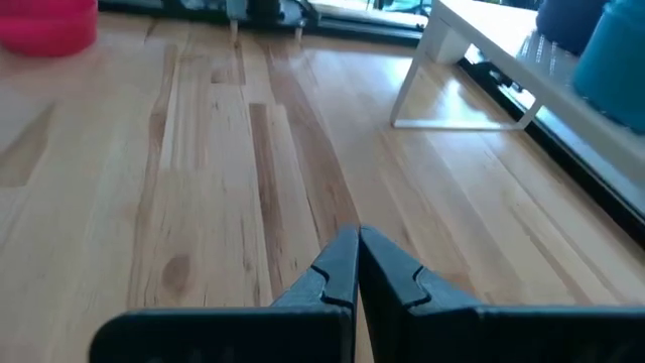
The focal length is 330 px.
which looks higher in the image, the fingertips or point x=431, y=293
In the image, the fingertips appear higher than point x=431, y=293.
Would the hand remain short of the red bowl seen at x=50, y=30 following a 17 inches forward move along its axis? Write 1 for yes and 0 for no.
0
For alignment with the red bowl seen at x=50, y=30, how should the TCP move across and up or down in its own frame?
Shift 32.1 centimetres left and 8.9 centimetres up.
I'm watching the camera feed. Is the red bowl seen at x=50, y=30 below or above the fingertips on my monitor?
In the image, the red bowl seen at x=50, y=30 is above the fingertips.
